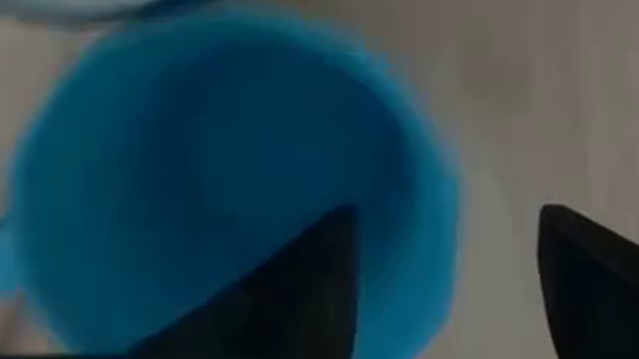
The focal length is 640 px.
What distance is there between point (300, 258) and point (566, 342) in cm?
4.1

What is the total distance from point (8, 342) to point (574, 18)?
25.9 cm

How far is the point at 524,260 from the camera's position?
227 mm

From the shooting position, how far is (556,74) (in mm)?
203

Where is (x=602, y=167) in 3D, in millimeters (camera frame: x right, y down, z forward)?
(97, -4, 210)

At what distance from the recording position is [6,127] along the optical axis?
0.264 m

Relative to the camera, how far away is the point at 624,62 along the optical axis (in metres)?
0.198

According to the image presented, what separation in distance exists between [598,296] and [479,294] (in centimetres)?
15.3

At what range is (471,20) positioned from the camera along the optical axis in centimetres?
20.1

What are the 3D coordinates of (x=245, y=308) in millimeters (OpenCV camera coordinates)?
(-8, 14, 72)

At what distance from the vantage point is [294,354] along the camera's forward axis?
66 millimetres

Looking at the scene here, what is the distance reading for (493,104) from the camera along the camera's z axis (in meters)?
0.211

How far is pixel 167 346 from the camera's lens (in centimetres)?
6.5

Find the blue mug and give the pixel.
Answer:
[229,195]
